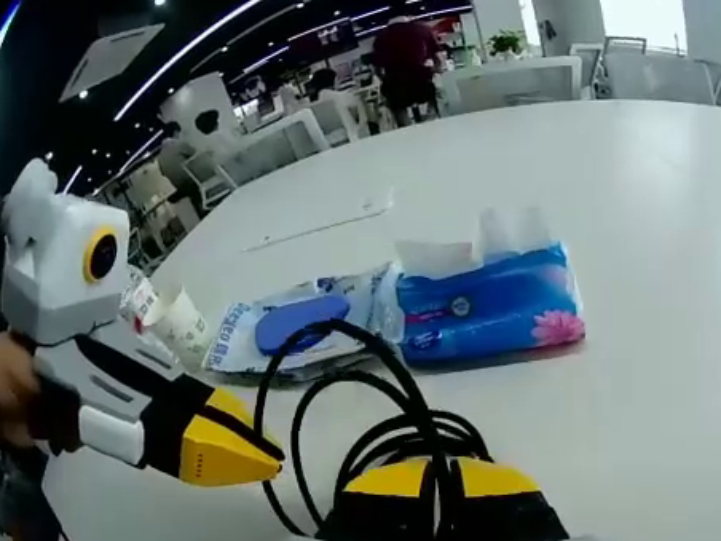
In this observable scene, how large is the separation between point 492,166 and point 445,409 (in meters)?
0.435

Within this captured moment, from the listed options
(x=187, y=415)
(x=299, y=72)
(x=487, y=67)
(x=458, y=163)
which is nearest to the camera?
(x=187, y=415)

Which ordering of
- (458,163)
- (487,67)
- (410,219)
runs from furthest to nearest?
(487,67)
(458,163)
(410,219)

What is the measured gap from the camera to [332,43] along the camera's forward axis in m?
2.832

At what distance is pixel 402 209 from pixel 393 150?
0.370m

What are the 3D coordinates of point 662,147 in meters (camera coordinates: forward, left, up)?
(0.398, -0.519, 0.252)

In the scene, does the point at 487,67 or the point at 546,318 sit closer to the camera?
the point at 546,318

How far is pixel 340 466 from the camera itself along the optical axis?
0.688ft

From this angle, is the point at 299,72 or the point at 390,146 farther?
the point at 299,72

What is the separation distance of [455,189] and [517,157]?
14.6cm

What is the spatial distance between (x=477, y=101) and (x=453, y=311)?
3.046 ft

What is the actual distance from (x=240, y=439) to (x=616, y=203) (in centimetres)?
43.8

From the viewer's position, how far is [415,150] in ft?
2.414

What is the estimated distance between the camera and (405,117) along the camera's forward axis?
105.08 inches

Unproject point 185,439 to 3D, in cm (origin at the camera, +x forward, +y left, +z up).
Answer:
(12.2, 8.2, -6.9)

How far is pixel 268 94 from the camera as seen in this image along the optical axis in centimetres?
347.7

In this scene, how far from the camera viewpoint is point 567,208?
346 millimetres

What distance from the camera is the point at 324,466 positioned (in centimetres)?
21.7

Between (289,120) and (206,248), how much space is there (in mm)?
575

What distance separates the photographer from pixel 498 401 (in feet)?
0.662

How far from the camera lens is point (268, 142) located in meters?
1.167

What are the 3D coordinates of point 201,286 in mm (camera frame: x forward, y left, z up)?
(596, 306, -21)

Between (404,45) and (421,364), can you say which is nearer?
(421,364)
